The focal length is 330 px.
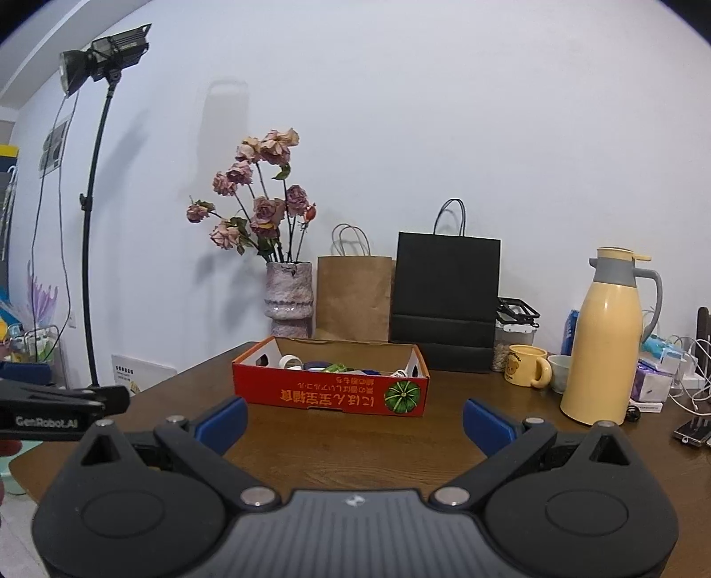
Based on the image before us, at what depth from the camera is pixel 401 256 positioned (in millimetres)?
782

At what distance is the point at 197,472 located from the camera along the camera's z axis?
0.061 m

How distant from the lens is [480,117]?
2.532 feet

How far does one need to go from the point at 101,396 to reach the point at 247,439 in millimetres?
302

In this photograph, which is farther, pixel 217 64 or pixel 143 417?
pixel 217 64

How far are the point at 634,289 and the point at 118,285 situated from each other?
1.636 m

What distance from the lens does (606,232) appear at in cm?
74.8

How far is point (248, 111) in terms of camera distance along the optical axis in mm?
897

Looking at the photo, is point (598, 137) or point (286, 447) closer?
point (286, 447)

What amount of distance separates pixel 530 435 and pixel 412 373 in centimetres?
58.9

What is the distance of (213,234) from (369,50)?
30.03 inches

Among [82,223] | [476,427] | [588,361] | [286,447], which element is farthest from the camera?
[82,223]

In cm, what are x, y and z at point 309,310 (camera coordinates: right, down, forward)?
(-12.7, -2.9, 87.4)

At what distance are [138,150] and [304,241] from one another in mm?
883

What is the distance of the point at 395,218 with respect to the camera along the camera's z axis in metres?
0.871

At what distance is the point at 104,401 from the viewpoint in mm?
149

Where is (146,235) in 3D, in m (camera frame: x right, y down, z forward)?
(-0.803, -0.327, 1.045)

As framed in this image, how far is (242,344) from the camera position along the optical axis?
93.2 cm

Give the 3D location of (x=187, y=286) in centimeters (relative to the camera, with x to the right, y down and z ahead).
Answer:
(-58.8, -12.1, 103.7)

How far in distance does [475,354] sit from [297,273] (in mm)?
490

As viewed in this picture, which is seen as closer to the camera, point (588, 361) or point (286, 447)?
point (286, 447)

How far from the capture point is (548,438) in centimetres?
7.5

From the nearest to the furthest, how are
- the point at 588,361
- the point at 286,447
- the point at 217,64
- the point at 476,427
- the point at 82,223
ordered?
the point at 476,427
the point at 286,447
the point at 588,361
the point at 217,64
the point at 82,223
